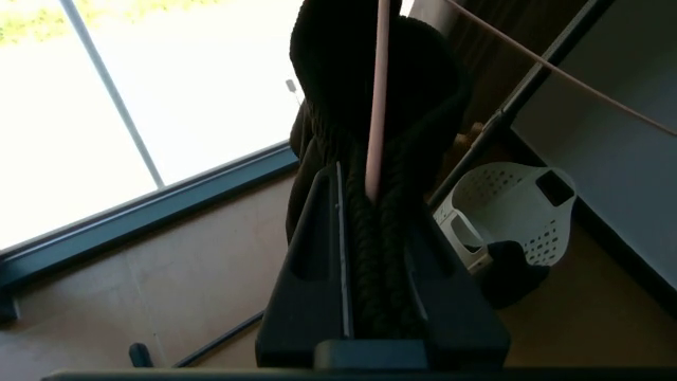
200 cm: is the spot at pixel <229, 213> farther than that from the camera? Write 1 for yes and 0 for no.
0

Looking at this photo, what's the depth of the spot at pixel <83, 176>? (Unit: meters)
1.049 m

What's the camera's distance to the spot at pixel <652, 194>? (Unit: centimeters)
128.7 cm

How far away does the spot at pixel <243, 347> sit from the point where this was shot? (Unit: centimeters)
102.9 cm

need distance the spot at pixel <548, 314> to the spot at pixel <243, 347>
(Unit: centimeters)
112.9 cm

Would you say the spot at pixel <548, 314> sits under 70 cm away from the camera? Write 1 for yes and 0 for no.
0

